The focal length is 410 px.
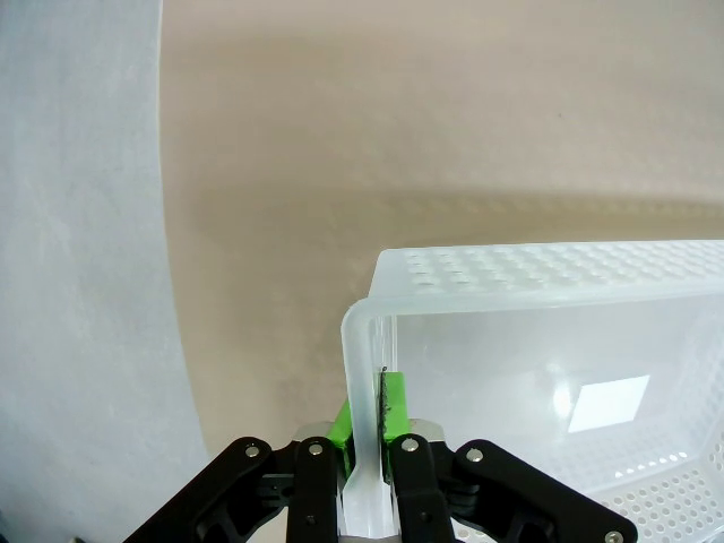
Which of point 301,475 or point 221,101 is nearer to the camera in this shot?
point 301,475

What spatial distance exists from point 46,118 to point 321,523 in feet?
4.66

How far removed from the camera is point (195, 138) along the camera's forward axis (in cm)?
15.9

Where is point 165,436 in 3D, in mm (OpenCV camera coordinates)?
(-755, 611, 1379)

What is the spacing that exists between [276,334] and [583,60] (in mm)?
187

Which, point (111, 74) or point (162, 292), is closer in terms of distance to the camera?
point (111, 74)

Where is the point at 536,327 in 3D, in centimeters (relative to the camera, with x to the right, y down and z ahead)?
(8.8, 2.5, 19.2)

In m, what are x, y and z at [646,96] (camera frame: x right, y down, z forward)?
(0.128, -0.081, 0.140)

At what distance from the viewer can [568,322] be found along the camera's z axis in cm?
19.0

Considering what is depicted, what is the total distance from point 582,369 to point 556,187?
107mm

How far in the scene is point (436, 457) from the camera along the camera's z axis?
10.5 centimetres

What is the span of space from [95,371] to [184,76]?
152.8cm

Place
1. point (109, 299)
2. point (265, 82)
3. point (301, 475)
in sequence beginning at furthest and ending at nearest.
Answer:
1. point (109, 299)
2. point (265, 82)
3. point (301, 475)

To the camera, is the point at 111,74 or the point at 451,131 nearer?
the point at 451,131

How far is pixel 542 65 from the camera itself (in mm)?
140

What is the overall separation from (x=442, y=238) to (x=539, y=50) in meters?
0.09

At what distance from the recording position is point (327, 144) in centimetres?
15.8

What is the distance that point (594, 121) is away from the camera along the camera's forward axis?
147 mm

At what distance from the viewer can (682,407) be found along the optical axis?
0.21 metres

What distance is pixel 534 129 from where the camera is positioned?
0.15m

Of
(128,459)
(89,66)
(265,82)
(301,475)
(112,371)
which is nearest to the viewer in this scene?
(301,475)

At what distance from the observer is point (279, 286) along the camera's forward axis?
18.3 centimetres

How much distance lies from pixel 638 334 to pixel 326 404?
0.584 feet
